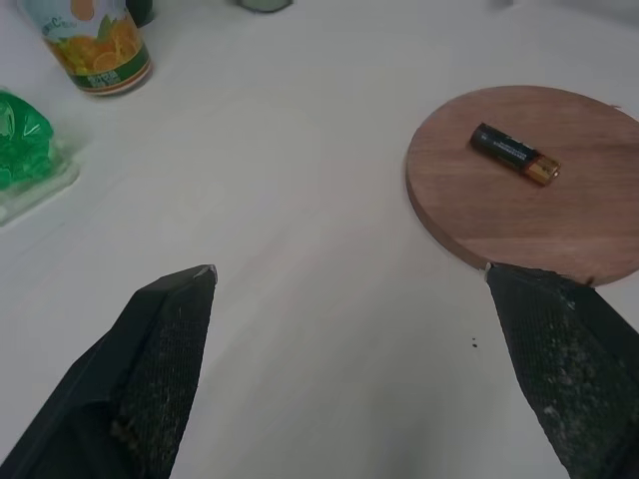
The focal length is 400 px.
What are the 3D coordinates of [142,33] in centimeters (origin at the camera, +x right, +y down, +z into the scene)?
(-16.1, -19.0, 35.4)

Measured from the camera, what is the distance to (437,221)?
0.202 metres

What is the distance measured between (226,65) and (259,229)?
0.543ft

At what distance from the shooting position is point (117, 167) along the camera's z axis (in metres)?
0.265

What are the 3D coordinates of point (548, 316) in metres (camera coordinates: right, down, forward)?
(0.044, 0.015, 0.075)

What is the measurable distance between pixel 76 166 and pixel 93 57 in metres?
0.085

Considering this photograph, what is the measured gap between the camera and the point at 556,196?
204mm

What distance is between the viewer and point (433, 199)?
210mm

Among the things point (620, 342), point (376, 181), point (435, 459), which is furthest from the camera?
point (376, 181)

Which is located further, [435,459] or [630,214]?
[630,214]

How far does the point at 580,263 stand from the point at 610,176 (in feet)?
0.203

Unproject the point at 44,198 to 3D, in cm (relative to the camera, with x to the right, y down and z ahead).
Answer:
(-18.0, -2.9, 25.5)

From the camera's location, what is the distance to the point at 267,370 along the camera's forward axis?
0.175 m

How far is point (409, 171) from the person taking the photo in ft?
0.727

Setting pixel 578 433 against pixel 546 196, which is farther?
pixel 546 196

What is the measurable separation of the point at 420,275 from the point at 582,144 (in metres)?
0.126

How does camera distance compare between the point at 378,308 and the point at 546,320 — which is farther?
the point at 378,308

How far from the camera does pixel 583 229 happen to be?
19.2 centimetres

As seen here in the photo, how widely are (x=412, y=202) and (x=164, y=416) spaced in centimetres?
17.6

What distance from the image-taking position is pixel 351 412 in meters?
0.162

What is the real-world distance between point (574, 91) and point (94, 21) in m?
0.331

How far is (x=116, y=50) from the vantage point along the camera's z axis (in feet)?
0.952

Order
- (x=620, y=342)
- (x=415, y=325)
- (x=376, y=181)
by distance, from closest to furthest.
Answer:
(x=620, y=342) → (x=415, y=325) → (x=376, y=181)
